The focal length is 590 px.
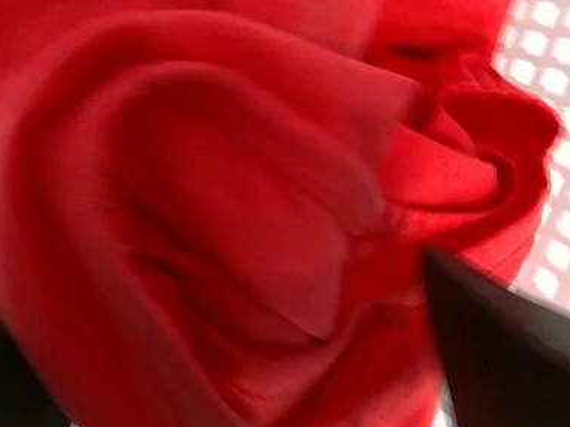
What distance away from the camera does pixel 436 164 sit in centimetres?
17.0

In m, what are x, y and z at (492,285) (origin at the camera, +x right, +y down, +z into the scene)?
(0.040, 0.014, 0.114)

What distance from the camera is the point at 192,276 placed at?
120 millimetres

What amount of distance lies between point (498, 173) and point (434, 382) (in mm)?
69

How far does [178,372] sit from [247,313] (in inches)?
0.91

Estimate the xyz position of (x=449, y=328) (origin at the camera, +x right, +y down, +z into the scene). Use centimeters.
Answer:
(3.6, 2.5, 13.0)

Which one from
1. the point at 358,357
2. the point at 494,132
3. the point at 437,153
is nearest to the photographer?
the point at 358,357

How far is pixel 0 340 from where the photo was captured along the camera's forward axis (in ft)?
0.301

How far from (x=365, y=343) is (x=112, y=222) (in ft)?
0.247

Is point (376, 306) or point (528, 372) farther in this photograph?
point (376, 306)

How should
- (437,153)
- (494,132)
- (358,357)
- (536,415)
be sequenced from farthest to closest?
1. (494,132)
2. (437,153)
3. (358,357)
4. (536,415)

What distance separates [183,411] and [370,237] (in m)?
0.067

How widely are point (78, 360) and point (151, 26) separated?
6.2cm

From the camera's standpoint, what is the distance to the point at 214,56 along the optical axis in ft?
0.377

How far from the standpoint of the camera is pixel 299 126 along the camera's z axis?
12.2cm

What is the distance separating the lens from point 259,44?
11.8 cm

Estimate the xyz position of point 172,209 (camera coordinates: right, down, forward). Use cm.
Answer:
(-2.2, -0.1, 11.5)

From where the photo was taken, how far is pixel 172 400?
0.110 m

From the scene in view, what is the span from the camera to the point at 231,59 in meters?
0.116

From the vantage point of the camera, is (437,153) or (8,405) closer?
(8,405)

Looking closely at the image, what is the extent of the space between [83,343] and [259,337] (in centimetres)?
4.3

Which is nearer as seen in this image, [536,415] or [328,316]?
[536,415]

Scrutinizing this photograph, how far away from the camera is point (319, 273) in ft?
0.433
